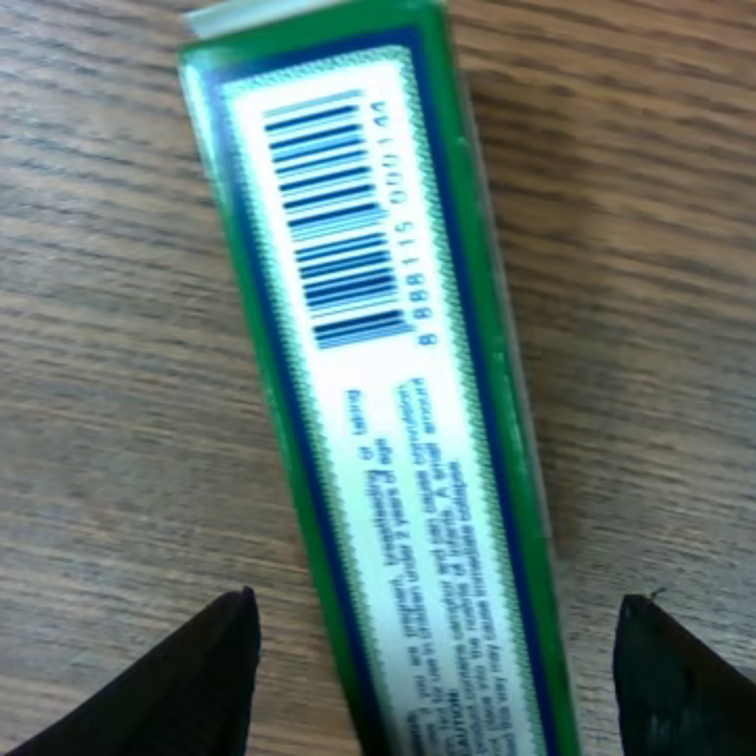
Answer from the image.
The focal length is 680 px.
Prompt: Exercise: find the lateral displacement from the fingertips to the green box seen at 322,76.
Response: 1.0 cm left

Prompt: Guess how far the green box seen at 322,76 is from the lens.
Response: 6.4 cm

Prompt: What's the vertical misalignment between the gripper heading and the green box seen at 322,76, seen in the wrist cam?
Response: 7.0 cm up

